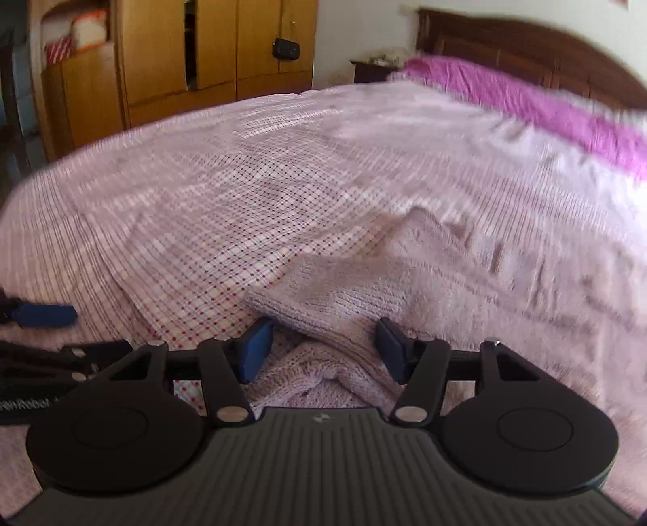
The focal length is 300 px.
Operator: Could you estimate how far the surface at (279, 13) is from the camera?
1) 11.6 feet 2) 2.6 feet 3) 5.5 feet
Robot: 3
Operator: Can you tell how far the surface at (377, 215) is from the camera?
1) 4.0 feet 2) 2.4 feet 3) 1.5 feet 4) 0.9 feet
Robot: 4
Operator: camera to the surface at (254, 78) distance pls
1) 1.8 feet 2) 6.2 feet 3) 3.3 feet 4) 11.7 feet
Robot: 2
